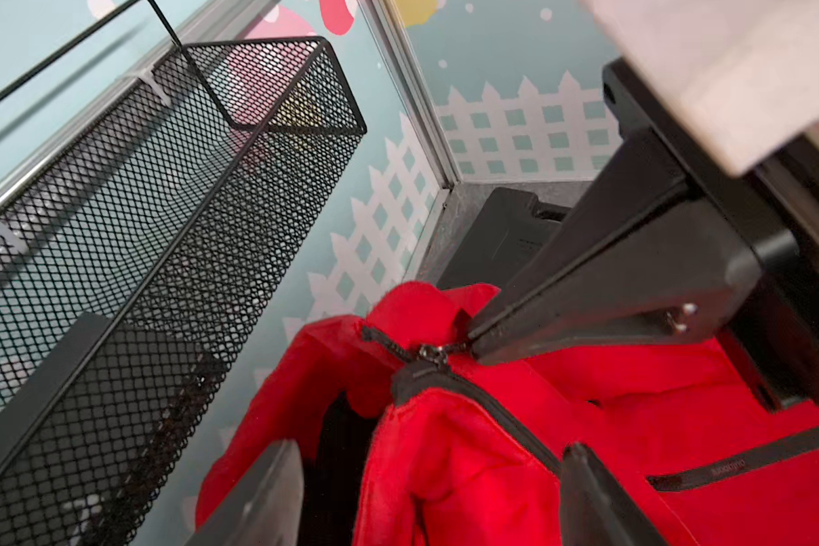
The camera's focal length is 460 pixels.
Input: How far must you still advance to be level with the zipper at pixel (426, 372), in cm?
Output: ~4.1 centimetres
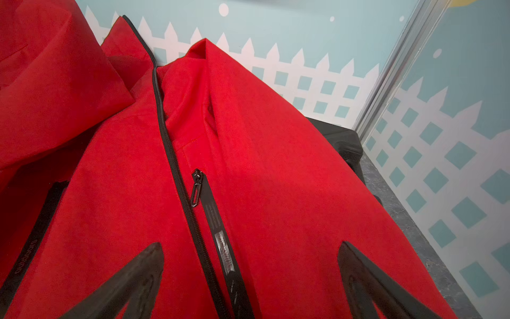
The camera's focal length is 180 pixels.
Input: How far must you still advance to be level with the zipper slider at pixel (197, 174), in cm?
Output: ~10.9 centimetres
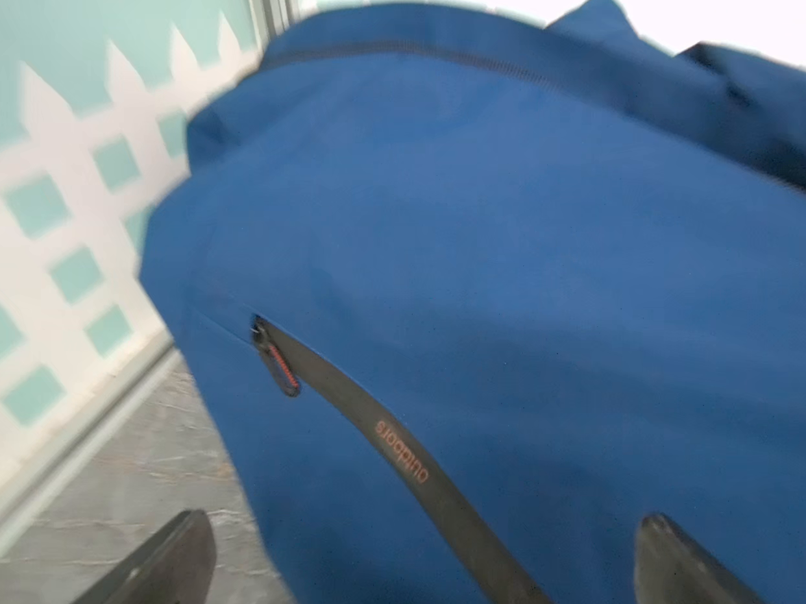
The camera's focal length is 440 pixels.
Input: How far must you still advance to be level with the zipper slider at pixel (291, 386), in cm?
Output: ~7.7 centimetres
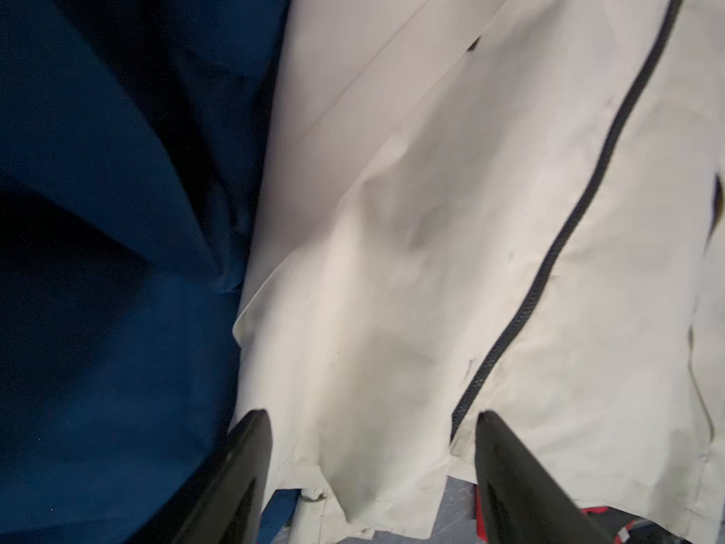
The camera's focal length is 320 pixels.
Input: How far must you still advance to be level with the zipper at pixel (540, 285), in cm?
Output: ~10.7 centimetres
